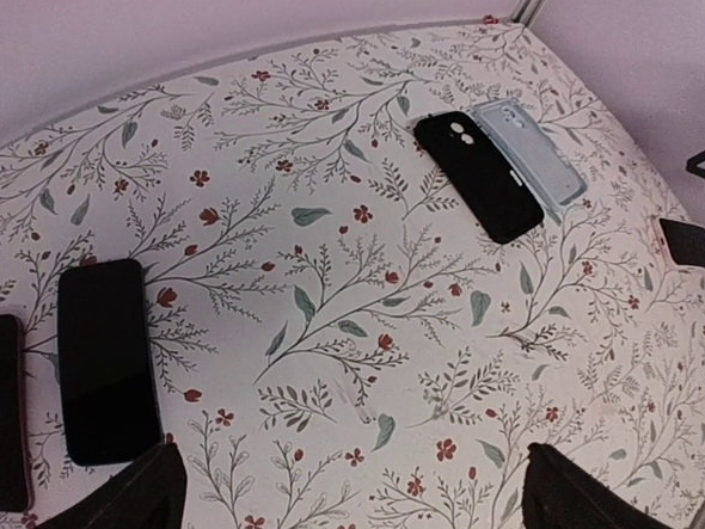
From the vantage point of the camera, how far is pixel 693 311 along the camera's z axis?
0.397 meters

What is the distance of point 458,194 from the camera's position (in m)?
0.376

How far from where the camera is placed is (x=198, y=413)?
0.816 feet

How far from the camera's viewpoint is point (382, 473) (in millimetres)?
257

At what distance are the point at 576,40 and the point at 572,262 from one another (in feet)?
1.520

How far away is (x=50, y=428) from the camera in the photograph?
0.709ft

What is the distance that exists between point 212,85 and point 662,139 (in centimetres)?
65.9

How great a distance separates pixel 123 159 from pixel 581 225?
0.467m

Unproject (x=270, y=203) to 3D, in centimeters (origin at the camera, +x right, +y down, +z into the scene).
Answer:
(-6.7, -5.0, 32.8)

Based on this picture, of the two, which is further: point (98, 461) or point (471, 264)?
point (471, 264)

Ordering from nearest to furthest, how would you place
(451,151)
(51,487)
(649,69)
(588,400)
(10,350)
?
(51,487) → (10,350) → (588,400) → (451,151) → (649,69)

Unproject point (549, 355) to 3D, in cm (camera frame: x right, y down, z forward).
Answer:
(17.2, 7.9, 32.4)

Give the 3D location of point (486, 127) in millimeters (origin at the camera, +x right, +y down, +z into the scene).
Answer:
(150, -153, 421)

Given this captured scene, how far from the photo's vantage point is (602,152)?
0.475m

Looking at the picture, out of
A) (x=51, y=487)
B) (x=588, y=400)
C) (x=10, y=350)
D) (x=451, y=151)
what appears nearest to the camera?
(x=51, y=487)

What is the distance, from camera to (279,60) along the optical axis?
1.332ft

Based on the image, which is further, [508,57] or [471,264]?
[508,57]

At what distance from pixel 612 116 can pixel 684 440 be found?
1.577 ft

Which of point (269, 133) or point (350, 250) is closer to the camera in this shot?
point (350, 250)

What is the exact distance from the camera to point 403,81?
43.3 cm

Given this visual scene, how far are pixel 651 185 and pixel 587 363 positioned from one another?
0.337 m

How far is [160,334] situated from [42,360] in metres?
0.098

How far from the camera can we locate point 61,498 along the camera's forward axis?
19.8cm
